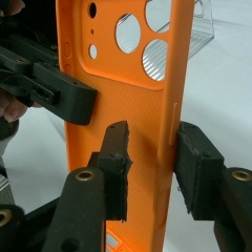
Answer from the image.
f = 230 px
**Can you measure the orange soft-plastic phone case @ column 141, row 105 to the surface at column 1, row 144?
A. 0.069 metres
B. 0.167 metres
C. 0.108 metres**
B

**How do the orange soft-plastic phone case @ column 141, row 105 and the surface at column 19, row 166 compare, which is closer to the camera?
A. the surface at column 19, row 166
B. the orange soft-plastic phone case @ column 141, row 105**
B

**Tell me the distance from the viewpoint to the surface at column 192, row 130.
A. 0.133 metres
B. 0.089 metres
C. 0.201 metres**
B

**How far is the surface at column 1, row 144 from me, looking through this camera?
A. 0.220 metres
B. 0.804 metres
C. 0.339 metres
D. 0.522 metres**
A

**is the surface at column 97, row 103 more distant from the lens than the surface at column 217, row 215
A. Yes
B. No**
A

